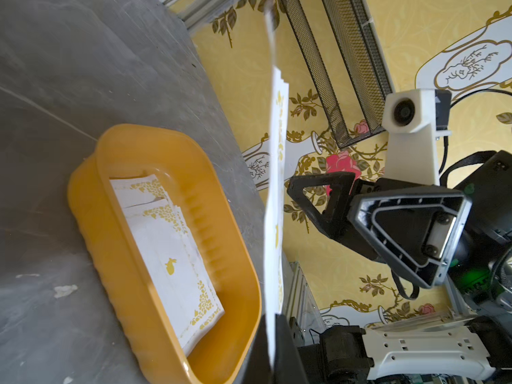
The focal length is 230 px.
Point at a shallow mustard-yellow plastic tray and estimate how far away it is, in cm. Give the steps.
Location: (136, 150)
Opposite edges: (104, 286), (238, 230)
Apparent span = √((238 - 104)² + (286 - 230)²) = 145 px
True span ≈ 15.5 cm
Distance from the camera = focal length · true span / apparent span = 230 · 15.5 / 145 = 24.6 cm
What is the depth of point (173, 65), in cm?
45.2
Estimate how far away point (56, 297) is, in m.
0.170
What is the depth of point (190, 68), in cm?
51.7
